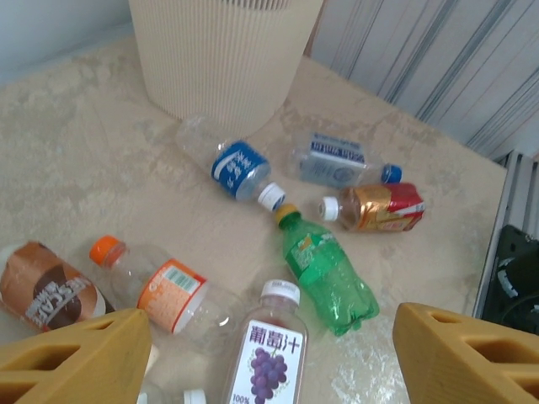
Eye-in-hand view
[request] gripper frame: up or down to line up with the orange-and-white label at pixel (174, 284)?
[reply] Down
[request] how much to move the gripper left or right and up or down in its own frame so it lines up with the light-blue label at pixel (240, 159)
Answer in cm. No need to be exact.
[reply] 3 cm to the left and 6 cm down
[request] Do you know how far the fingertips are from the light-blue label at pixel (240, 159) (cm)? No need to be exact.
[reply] 31 cm
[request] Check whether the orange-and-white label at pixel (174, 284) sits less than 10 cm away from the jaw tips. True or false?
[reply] False
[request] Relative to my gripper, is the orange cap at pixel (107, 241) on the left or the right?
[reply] Left
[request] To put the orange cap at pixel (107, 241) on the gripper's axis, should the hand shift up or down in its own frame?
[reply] Down
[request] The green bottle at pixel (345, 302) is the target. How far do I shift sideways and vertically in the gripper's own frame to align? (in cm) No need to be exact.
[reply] 7 cm to the right and 16 cm down
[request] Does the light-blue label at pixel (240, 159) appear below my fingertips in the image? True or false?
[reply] False
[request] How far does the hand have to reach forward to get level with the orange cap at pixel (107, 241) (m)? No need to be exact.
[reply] 0.20 m
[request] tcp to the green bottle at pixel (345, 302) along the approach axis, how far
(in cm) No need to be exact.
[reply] 17 cm
